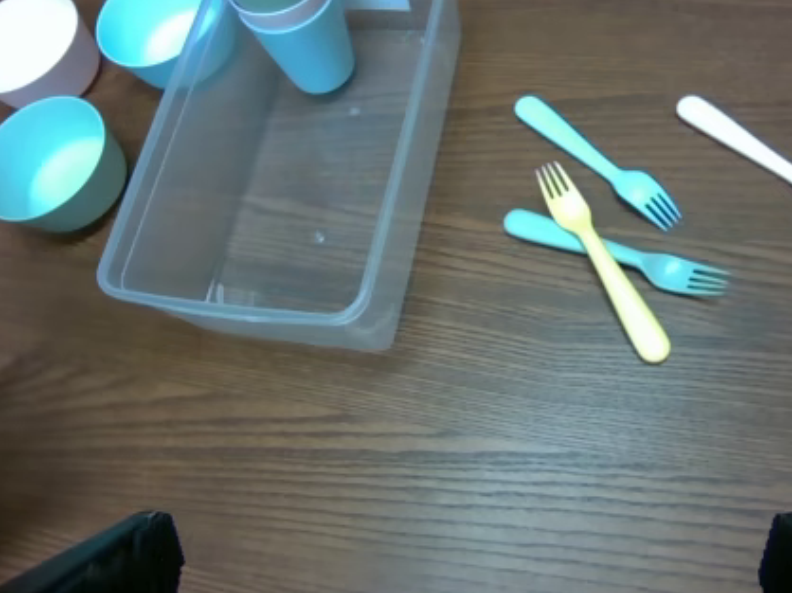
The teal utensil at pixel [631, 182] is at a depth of 44.2 centimeters.
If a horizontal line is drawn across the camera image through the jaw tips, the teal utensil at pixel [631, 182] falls above it.
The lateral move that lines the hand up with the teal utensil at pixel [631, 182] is 12.0 centimeters to the right.
